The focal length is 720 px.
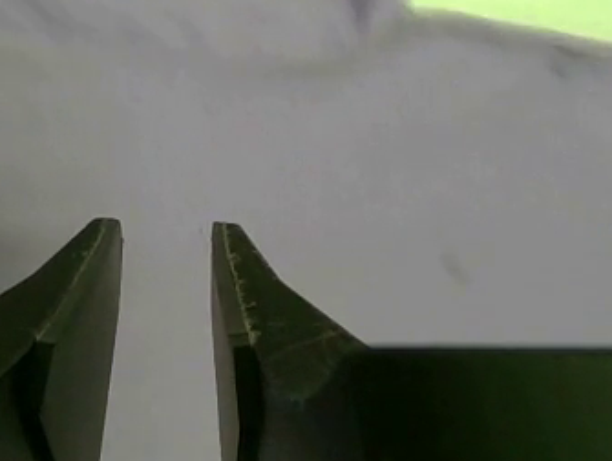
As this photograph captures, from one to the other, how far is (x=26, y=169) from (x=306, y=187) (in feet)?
0.383

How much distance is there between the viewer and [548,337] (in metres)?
0.397

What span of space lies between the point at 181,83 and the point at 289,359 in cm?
20.8

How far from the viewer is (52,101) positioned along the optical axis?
246 millimetres

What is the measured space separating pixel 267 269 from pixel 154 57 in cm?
17.2

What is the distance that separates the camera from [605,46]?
1.248ft

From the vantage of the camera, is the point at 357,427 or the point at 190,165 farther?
the point at 190,165

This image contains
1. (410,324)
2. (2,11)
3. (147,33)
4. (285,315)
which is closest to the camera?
(285,315)

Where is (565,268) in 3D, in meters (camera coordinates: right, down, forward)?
(0.130, 0.018, 0.393)

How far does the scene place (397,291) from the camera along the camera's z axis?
0.342m

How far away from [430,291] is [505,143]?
0.260ft

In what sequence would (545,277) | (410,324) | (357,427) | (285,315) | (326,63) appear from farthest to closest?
(545,277) > (410,324) > (326,63) > (285,315) > (357,427)

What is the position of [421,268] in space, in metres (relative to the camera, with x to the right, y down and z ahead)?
(0.051, 0.016, 0.346)

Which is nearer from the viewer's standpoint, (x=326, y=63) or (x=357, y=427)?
(x=357, y=427)

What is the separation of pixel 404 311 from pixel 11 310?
269mm

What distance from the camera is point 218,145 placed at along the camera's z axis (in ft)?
0.928

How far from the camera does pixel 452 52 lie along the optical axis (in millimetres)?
333

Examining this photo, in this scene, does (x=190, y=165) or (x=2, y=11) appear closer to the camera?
(x=2, y=11)

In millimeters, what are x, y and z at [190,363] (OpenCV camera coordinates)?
(-47, 54, 295)

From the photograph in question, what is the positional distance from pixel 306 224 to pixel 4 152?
0.423 ft

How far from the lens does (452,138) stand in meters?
0.341

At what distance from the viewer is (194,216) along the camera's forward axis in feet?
0.931

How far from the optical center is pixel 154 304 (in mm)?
282
